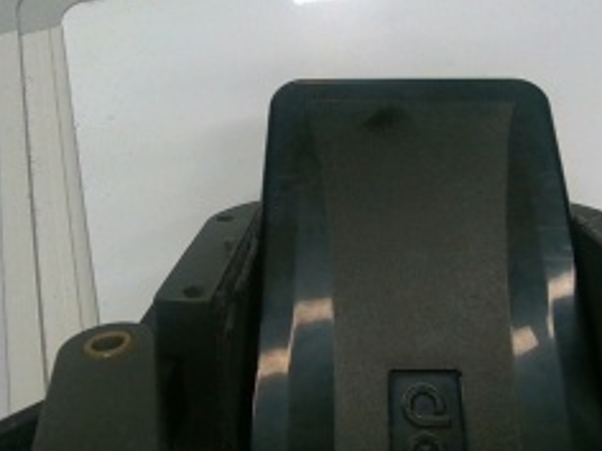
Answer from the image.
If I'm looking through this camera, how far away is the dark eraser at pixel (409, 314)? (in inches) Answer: 3.2 inches
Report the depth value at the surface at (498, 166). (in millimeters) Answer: 92 millimeters
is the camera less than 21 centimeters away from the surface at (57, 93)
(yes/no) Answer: yes
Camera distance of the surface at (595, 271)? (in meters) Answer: 0.081 meters
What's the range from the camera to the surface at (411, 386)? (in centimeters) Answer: 7.6 centimeters
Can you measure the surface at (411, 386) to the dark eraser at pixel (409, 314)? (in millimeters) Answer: 11 millimeters
